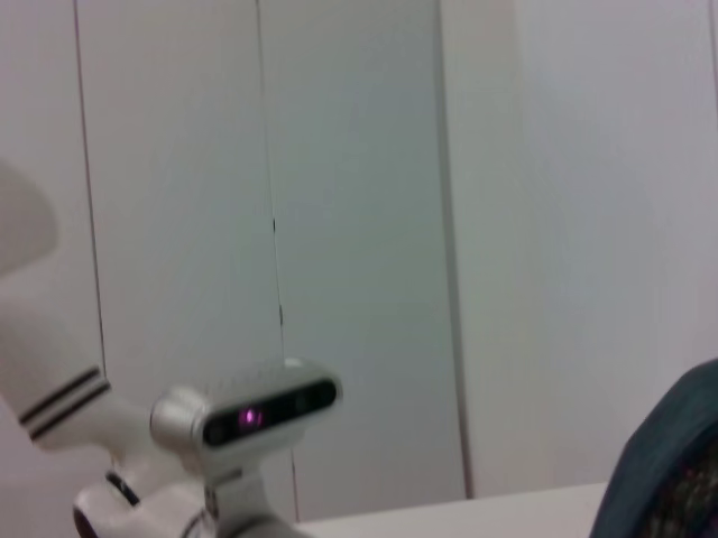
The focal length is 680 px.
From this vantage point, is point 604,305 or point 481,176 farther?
point 481,176

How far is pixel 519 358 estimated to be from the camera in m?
1.120

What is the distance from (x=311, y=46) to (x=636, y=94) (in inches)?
32.31

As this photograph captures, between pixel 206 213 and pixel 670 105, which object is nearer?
pixel 670 105

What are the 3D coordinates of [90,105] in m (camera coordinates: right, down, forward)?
(-0.552, -0.331, 1.369)

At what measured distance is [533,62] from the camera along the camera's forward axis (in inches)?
38.15

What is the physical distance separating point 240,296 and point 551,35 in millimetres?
792

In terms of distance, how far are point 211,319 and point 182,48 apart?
0.552 metres

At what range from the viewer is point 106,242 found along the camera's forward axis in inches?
54.17

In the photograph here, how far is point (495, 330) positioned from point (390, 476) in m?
0.430

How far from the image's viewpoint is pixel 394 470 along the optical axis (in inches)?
56.43

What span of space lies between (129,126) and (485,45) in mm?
718

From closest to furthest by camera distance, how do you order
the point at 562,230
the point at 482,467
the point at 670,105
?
the point at 670,105
the point at 562,230
the point at 482,467

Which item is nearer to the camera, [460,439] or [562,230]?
[562,230]

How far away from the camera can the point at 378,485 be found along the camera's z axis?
1433 millimetres

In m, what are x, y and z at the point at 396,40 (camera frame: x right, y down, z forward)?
(0.062, -0.475, 1.405)

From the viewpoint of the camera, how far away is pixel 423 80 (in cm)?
141.1

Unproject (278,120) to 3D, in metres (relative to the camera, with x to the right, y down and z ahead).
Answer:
(-0.180, -0.309, 1.394)

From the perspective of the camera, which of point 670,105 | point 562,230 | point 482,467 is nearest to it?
point 670,105

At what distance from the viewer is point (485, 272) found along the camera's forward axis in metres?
1.245

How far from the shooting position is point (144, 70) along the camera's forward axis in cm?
137.5

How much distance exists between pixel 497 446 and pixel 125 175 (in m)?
0.901

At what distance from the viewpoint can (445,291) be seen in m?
1.427
